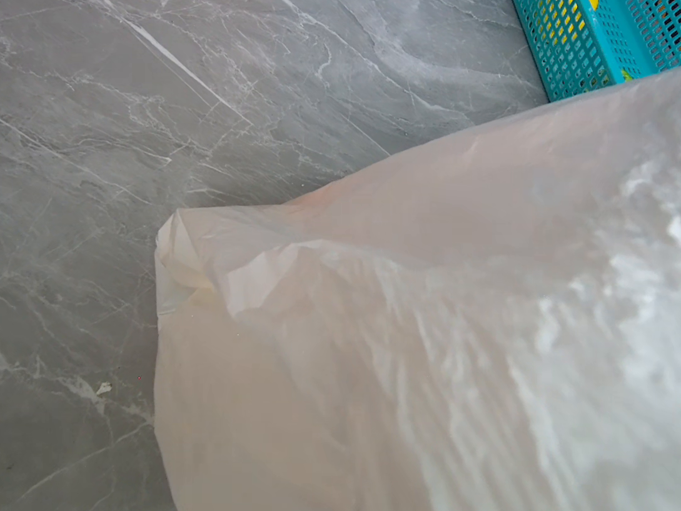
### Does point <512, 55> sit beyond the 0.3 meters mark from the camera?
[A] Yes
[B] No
[A]

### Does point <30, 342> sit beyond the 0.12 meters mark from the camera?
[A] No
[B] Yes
[B]

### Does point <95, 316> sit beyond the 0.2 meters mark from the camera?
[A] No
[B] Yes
[B]

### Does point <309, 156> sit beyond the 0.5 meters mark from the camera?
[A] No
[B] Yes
[A]

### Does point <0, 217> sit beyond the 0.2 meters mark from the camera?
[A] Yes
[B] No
[A]

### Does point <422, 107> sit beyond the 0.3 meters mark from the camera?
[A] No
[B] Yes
[B]

